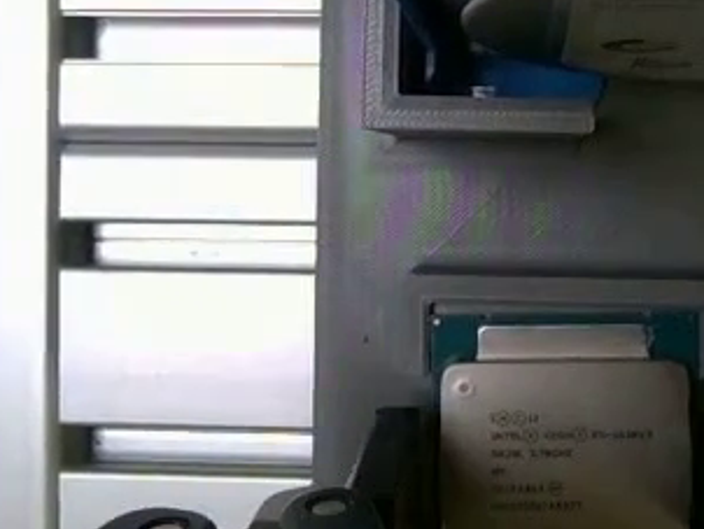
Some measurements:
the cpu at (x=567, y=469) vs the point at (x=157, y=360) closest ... the cpu at (x=567, y=469)
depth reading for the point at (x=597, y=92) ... 14.2cm
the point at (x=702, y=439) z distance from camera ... 14.9cm
